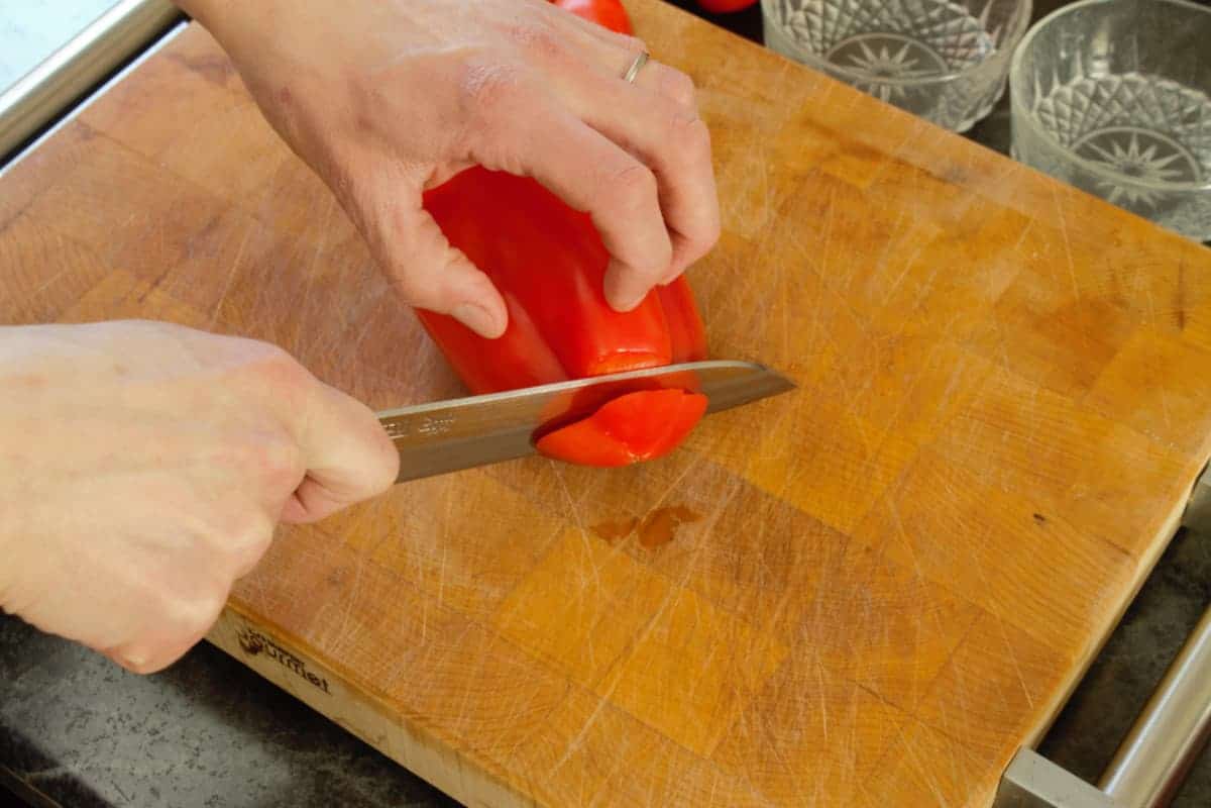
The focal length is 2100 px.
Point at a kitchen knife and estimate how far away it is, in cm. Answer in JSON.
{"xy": [549, 411], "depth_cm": 75.0}
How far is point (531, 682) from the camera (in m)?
0.730
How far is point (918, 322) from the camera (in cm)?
80.8
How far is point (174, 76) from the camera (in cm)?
88.7
